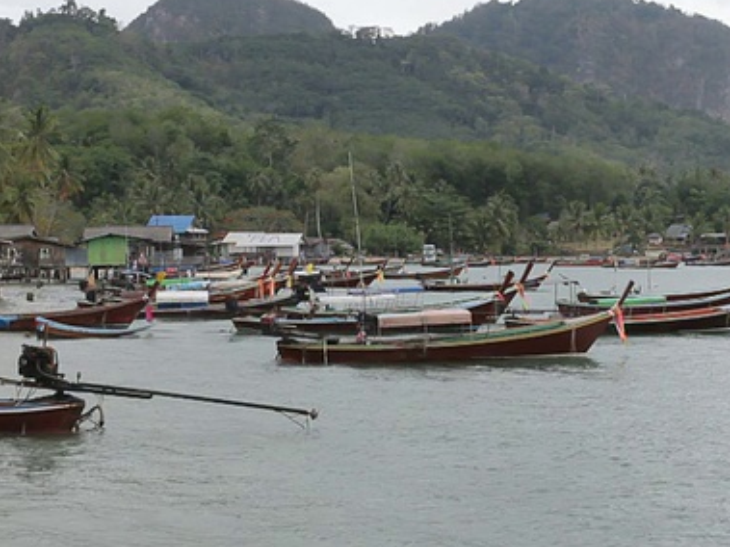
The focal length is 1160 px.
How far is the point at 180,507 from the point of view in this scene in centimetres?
1728

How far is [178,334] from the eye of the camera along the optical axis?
43.7 m

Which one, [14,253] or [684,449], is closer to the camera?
[684,449]

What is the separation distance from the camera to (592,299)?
158 feet

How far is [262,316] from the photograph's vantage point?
42370 millimetres

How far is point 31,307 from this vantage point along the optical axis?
52.7m

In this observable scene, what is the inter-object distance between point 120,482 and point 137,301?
25167mm

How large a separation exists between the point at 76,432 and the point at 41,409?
4.26 ft

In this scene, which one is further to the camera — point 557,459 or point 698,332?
point 698,332

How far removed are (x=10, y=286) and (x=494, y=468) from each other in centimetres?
5791

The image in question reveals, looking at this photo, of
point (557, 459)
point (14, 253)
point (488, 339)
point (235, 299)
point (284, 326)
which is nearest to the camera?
point (557, 459)

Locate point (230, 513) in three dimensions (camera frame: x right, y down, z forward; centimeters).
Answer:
(-194, 347, 1698)

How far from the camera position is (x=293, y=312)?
4297cm

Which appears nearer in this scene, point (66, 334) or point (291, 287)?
point (66, 334)

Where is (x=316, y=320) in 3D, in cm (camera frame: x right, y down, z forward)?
(-165, 163, 4026)

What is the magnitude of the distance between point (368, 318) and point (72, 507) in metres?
19.0

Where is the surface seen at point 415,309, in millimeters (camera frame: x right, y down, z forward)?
(1724, 1224, 39701)

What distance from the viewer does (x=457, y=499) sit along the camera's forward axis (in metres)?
17.8

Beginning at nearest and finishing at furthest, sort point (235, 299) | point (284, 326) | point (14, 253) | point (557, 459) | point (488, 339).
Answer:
1. point (557, 459)
2. point (488, 339)
3. point (284, 326)
4. point (235, 299)
5. point (14, 253)

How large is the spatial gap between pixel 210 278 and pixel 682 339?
36.3m

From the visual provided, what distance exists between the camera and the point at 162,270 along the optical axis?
263 feet

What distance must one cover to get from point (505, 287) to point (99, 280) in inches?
1342

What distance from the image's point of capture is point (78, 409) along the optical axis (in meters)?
21.2
